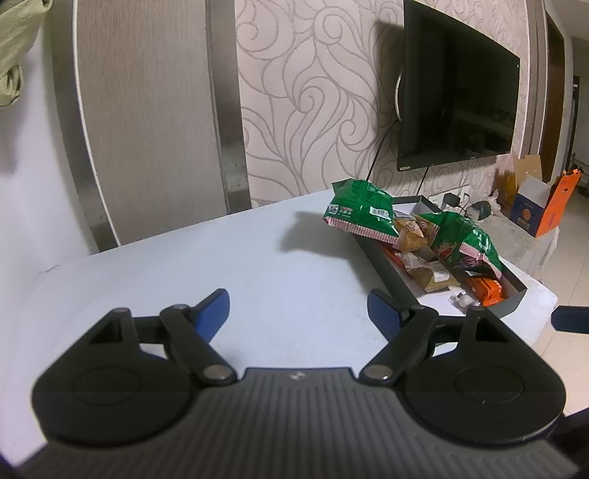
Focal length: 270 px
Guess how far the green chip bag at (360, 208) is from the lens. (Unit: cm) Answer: Somewhere near 36 cm.
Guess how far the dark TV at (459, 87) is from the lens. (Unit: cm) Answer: Somewhere near 72 cm.
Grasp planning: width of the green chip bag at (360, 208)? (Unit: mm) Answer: My estimate is 90 mm.
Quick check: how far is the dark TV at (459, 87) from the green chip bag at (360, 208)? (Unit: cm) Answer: About 73 cm apart.
